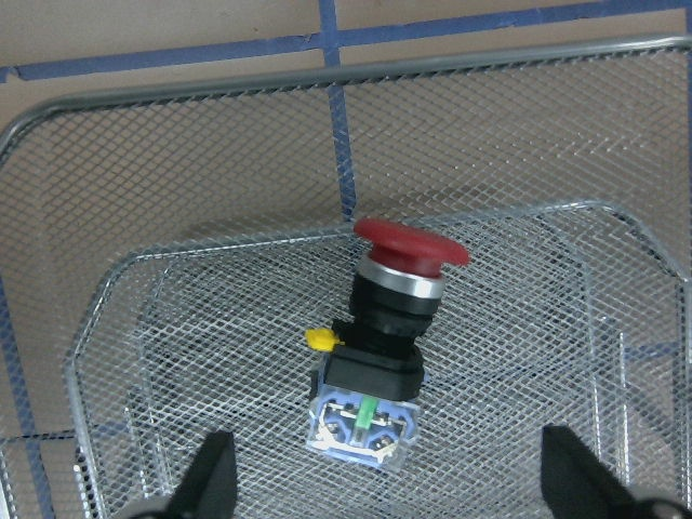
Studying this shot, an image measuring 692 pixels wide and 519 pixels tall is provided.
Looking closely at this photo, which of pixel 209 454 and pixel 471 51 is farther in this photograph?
pixel 471 51

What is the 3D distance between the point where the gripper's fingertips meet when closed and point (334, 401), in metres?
0.071

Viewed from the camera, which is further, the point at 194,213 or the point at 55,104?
the point at 194,213

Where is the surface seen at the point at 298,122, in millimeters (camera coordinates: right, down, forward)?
(-32, -88, 324)

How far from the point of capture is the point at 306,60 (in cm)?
31.9

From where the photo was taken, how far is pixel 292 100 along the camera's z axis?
1.054 feet

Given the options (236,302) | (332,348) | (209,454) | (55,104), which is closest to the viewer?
(209,454)

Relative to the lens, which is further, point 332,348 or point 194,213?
point 194,213

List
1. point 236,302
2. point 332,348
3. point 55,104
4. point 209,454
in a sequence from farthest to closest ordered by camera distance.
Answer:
point 236,302
point 332,348
point 55,104
point 209,454

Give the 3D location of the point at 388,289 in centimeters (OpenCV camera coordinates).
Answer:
(1.8, 1.3, 21.9)

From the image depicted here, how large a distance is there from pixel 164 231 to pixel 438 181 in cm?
18.2

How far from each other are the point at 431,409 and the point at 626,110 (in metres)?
0.234

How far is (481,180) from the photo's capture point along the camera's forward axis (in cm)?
33.4

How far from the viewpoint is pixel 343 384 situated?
22.0cm

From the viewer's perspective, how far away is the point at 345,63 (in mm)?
320

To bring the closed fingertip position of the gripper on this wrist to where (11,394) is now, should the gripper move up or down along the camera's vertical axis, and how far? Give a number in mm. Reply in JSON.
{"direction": "down", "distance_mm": 33}

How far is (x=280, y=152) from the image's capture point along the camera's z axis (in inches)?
12.82

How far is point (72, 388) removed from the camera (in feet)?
0.694

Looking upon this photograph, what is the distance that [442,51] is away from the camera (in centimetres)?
32.2

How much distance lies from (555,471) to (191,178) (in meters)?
0.269

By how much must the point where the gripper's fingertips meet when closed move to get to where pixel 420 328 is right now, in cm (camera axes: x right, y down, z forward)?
(2.0, -2.7, 6.3)

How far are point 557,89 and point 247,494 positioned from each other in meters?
0.326

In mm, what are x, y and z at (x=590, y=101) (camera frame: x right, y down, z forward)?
(160, -105, 331)

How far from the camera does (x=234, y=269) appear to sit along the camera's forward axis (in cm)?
31.8

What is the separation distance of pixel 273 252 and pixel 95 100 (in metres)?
0.167

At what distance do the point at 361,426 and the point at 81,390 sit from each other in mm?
122

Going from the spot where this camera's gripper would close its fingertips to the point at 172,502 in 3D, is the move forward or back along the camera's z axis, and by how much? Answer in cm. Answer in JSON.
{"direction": "back", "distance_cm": 5.0}
